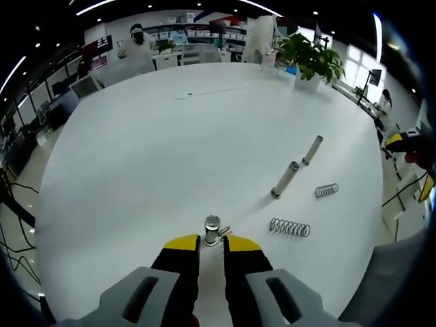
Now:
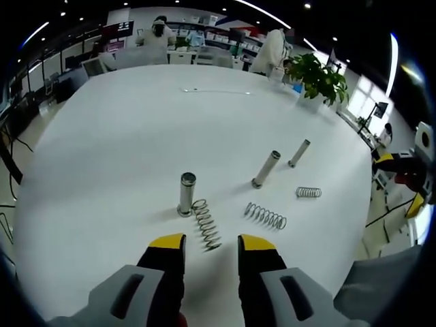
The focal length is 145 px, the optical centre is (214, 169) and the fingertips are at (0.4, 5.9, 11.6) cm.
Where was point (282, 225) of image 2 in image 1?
[306, 233]
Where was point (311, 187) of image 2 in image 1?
[329, 184]
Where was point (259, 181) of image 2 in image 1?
[279, 191]
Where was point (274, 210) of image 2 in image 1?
[296, 219]
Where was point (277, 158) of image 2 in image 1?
[296, 170]
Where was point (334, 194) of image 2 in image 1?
[350, 184]
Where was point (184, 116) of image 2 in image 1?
[185, 129]
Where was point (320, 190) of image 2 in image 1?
[337, 184]
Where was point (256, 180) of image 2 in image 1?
[275, 191]
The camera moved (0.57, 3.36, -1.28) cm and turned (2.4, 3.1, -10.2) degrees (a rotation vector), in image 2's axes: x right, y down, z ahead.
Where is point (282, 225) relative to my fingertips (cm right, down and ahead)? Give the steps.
Match in image 1: (306, 233)
Lens distortion: too large to triangulate
Depth by eye ~ 15.9 cm
Right of the camera ~ 8.6 cm
Down from the camera ~ 7.0 cm
From the fingertips = (right, down, depth) - fingertips = (8.6, 7.0, 15.9) - (0.4, 5.9, 11.6) = (8.2, 1.1, 4.3) cm
Between the fingers? no
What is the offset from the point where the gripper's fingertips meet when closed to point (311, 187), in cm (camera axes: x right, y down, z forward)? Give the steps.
Match in image 1: (329, 184)
Lens distortion: too large to triangulate
Depth by eye ~ 21.5 cm
Right of the camera ~ 17.4 cm
Down from the camera ~ 3.2 cm
From the fingertips = (right, down, depth) - fingertips = (17.4, 3.2, 21.5) - (0.4, 5.9, 11.6) = (17.0, -2.7, 9.9) cm
Between the fingers? no
